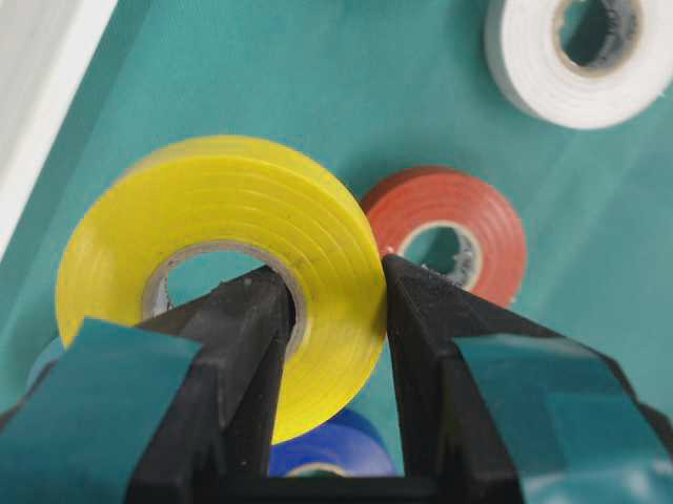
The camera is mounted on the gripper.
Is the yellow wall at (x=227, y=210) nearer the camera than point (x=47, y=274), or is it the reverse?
yellow wall at (x=227, y=210)
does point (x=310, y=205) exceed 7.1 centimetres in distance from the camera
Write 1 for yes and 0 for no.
1
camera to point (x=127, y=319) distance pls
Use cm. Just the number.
14.8
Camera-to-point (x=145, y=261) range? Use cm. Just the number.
14.1
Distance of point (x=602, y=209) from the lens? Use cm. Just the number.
29.8
